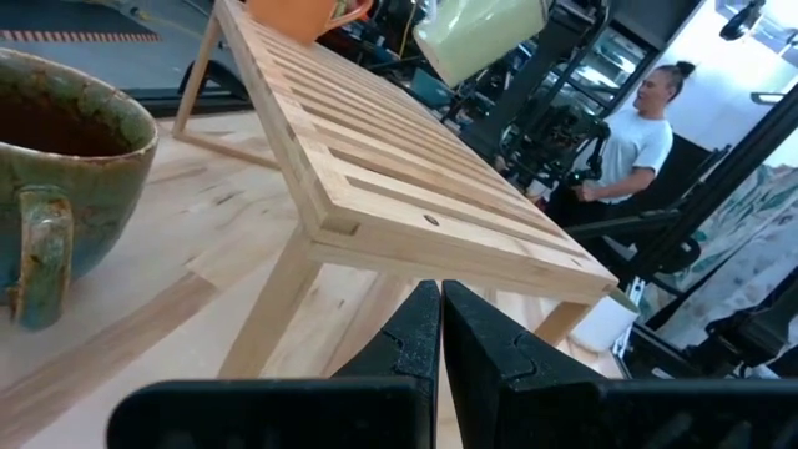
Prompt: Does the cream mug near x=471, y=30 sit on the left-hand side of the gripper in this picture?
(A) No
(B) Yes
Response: (A) No

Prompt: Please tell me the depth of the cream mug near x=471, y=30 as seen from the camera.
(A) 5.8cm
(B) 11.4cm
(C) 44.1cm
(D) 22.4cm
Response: (C) 44.1cm

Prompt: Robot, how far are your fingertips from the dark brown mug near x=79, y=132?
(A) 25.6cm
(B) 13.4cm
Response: (A) 25.6cm

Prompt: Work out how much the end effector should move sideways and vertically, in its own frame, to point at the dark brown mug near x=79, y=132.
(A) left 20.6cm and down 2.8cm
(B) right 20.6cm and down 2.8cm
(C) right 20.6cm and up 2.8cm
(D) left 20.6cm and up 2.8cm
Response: (D) left 20.6cm and up 2.8cm

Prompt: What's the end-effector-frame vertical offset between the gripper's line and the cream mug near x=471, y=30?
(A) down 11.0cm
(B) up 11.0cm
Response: (B) up 11.0cm

